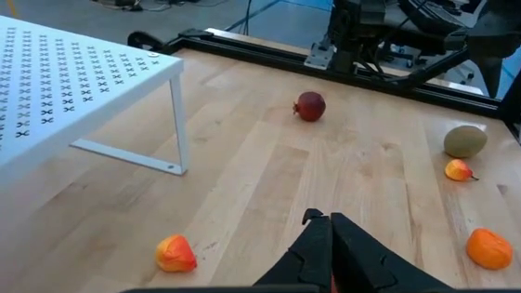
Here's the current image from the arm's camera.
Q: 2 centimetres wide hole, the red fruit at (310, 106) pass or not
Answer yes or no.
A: No
